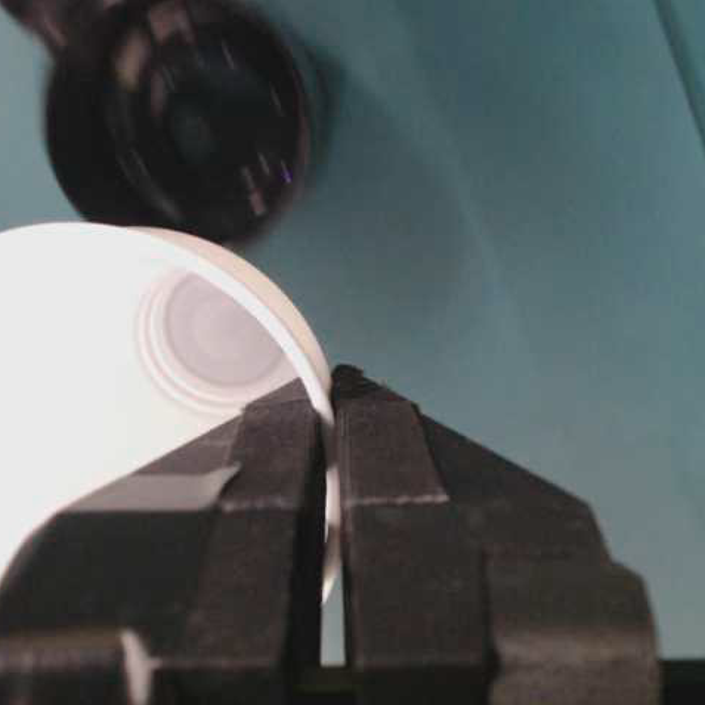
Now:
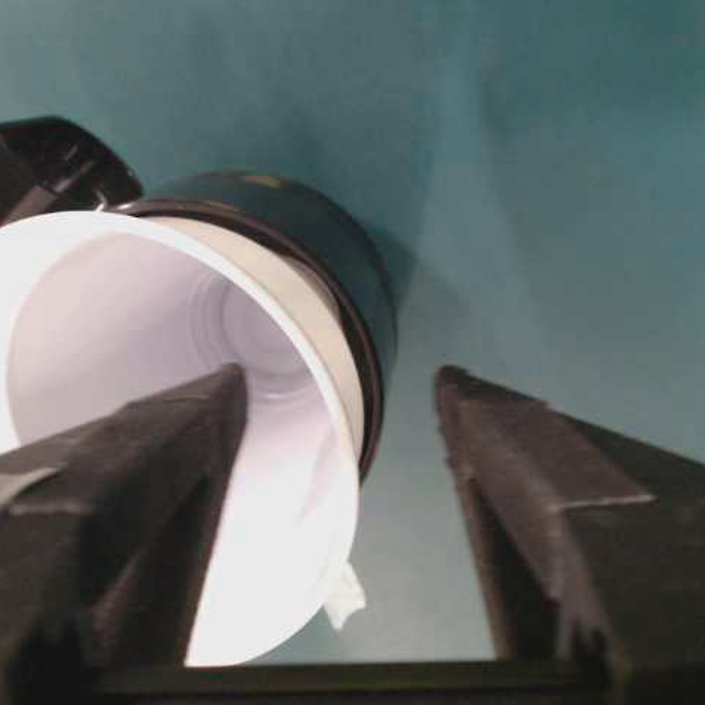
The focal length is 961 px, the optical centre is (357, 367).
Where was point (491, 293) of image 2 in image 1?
[402, 114]
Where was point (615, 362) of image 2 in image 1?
[496, 166]
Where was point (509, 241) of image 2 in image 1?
[413, 73]
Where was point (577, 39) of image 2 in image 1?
out of view
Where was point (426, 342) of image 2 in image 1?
[355, 154]
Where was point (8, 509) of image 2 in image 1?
on the gripper
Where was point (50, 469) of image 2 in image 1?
on the gripper
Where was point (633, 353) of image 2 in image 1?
[509, 159]
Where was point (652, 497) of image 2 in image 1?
on the gripper
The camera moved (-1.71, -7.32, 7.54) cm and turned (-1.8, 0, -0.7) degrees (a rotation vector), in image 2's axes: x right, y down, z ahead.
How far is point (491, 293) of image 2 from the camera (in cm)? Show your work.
Match in image 1: (402, 114)
Lens distortion: small
Corrected for the turn = (402, 114) rotated by (1.8, 0, 0.7) degrees = (406, 82)
Parallax in y = 82 - 293 = -211 px
Pixels from centre = 82 - 367 = -285 px
Depth = (focal length × move down - pixels from centre × move ahead) / parallax = (961 × (-7.32) - (-285) × 7.54) / (-211) = (-7034.52 - (-2148.9)) / (-211) = -4885.62 / (-211) = 23.2 cm
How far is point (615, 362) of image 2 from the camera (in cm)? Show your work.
Match in image 1: (496, 166)
Lens distortion: small
Corrected for the turn = (496, 166) rotated by (1.8, 0, 0.7) degrees = (500, 136)
Parallax in y = 136 - 362 = -226 px
Pixels from centre = 136 - 367 = -231 px
Depth = (focal length × move down - pixels from centre × move ahead) / parallax = (961 × (-7.32) - (-231) × 7.54) / (-226) = (-7034.52 - (-1741.74)) / (-226) = -5292.78 / (-226) = 23.4 cm
